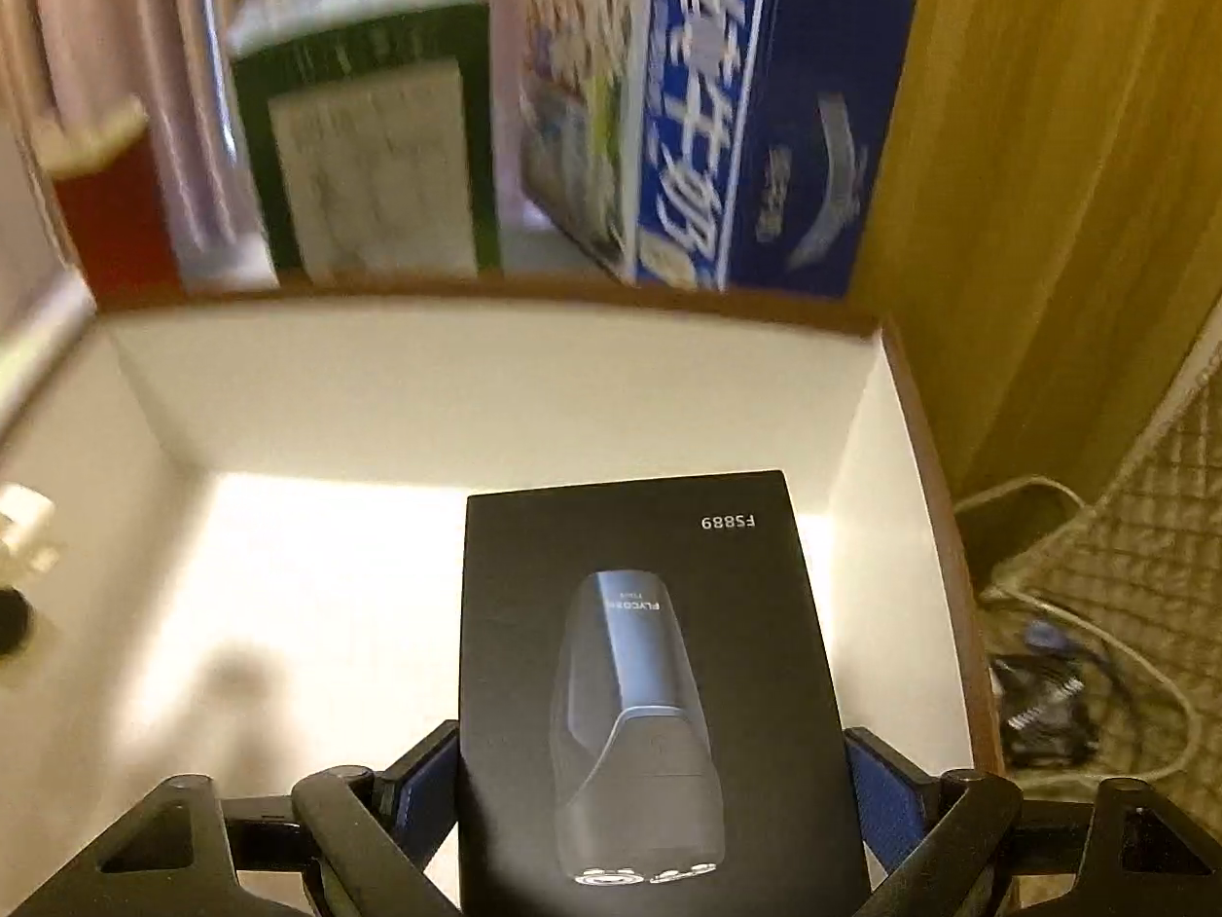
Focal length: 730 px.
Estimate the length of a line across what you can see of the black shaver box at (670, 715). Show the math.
True size ≈ 6.8 cm
Edge pixels: (461, 728), (836, 705)
Size in pixels = √((836 − 461)² + (728 − 705)²) = 376 px
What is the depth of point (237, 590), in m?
0.292
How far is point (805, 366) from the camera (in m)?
0.262
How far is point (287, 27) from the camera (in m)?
0.234
